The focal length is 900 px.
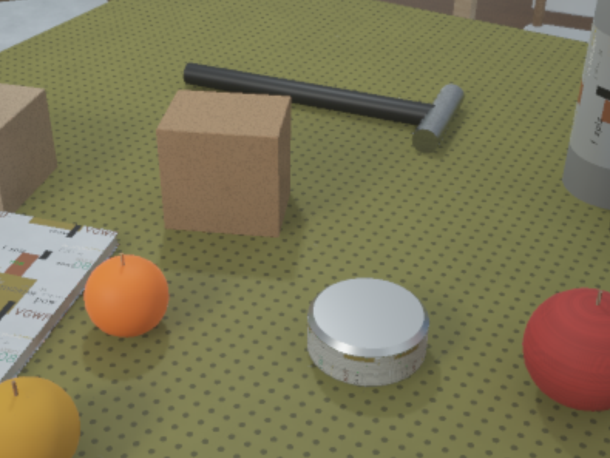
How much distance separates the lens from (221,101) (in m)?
0.77

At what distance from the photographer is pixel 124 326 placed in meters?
0.63

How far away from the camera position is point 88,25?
3.826 feet

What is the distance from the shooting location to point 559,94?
1.00 metres

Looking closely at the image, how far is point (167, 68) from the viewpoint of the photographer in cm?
105.5

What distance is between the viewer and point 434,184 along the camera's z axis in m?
0.84

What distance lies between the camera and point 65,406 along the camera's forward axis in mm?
535

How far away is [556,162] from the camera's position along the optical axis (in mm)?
880

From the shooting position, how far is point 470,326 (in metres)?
0.68
